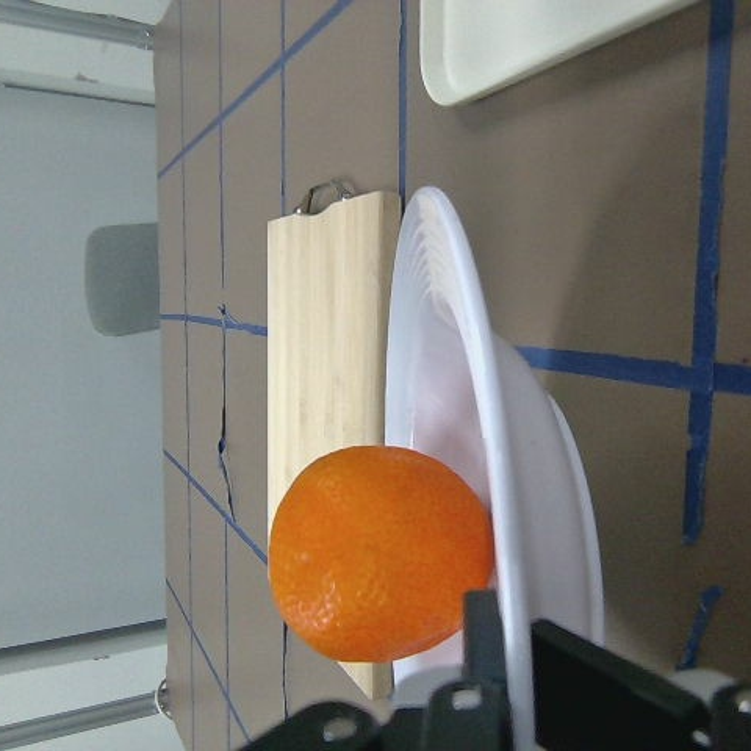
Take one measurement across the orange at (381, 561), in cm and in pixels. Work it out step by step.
Real size: about 6.6 cm
Edges: (381, 446), (381, 661)
Size in pixels = 661 - 446 = 215 px
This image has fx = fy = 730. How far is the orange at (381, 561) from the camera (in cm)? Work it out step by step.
Depth = focal length * real size / size in pixels = 730 * 6.6 / 215 = 22.4 cm
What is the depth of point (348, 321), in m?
0.494
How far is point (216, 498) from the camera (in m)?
0.912
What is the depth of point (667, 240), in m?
0.266
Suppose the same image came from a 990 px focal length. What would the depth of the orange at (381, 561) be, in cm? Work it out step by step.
Depth = focal length * real size / size in pixels = 990 * 6.6 / 215 = 30.4 cm
